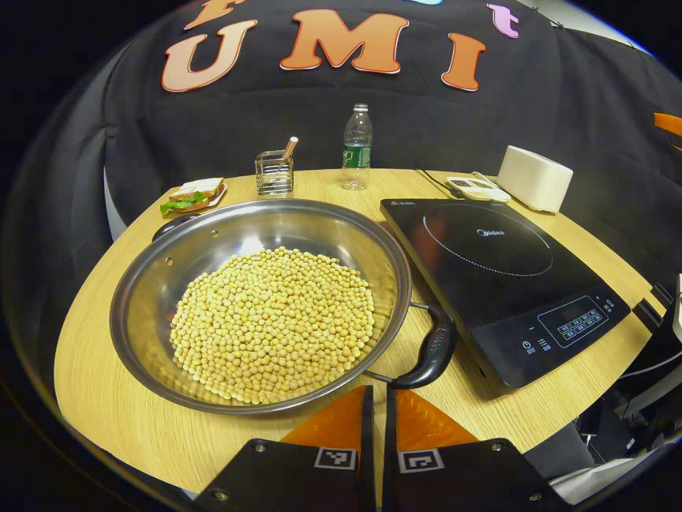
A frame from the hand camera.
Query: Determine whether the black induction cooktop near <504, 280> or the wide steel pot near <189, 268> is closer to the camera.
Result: black induction cooktop
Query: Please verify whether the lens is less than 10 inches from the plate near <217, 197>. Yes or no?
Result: No.
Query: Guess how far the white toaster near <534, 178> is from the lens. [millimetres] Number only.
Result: 487
